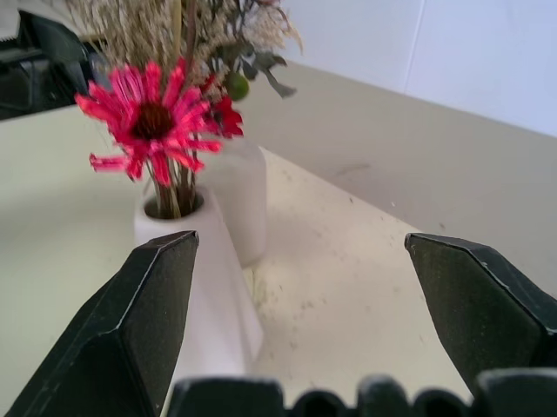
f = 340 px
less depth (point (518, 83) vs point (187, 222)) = Point (187, 222).
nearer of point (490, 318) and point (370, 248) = Point (490, 318).
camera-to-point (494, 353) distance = 2.6 inches.
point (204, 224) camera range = 7.4 inches.
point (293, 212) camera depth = 16.3 inches.
